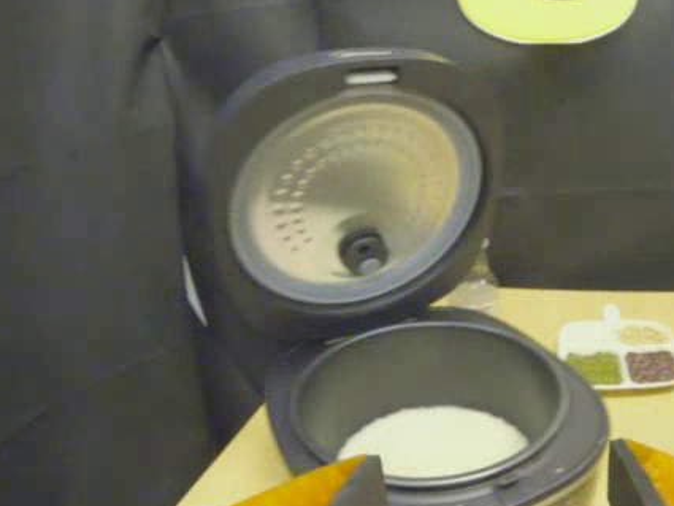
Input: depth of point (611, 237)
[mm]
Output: 806 mm.
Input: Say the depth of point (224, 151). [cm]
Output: 33.7 cm.
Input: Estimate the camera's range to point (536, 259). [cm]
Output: 87.3 cm.
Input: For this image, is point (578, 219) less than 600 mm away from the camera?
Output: No.
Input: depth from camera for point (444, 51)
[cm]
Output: 77.8 cm.
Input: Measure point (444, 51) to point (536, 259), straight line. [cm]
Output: 45.7 cm.
